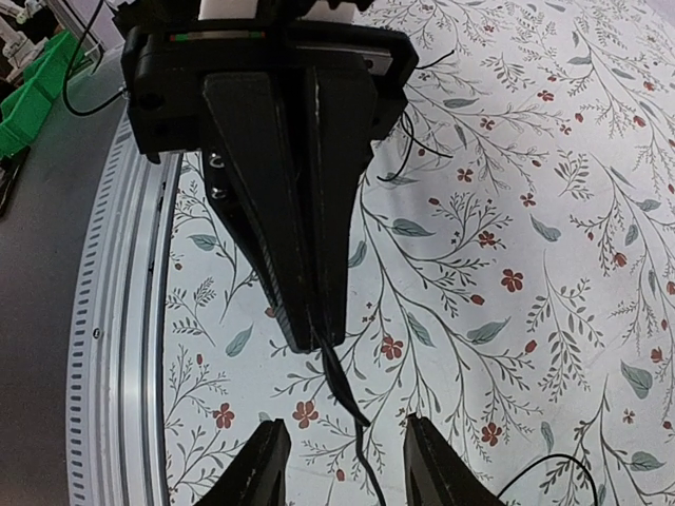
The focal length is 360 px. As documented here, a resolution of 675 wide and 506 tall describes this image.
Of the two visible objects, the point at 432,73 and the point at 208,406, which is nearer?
the point at 208,406

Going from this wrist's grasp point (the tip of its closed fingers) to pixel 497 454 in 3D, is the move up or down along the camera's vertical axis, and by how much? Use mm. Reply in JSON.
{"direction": "down", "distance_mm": 76}

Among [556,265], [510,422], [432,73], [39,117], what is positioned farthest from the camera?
[39,117]

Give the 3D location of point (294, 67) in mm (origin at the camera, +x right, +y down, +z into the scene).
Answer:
(-13, -52, 93)

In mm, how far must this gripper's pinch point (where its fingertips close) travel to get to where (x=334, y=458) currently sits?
141

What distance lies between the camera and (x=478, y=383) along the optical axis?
208 millimetres

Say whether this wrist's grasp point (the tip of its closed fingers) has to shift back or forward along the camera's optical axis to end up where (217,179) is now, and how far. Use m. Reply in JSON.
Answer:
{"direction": "forward", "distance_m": 0.025}

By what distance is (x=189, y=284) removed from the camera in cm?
28.6

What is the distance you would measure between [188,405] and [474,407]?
0.21 meters

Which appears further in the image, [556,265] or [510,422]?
[556,265]

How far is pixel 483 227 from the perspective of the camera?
250mm

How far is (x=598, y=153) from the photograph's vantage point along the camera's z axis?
25.1 centimetres

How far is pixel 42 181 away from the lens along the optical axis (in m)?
0.43

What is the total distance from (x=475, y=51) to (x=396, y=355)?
32.4 cm

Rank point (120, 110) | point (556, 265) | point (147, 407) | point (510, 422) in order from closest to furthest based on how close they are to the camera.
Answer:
point (510, 422) → point (556, 265) → point (147, 407) → point (120, 110)

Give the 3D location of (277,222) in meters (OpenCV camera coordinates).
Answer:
(-0.016, -0.007, 0.091)

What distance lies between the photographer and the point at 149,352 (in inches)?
10.54

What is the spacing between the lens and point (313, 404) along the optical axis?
226 mm

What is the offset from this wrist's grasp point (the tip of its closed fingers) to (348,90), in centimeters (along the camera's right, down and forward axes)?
(0.1, -9.8, 0.3)

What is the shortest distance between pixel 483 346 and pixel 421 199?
119mm

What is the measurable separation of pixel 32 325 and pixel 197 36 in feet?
1.40

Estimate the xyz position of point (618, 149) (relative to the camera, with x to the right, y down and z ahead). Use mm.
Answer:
(253, -92, 248)

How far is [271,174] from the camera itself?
0.294ft

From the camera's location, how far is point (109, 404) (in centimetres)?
25.5

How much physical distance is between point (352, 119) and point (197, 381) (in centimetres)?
23.3

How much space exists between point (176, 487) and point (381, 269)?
9.16 inches
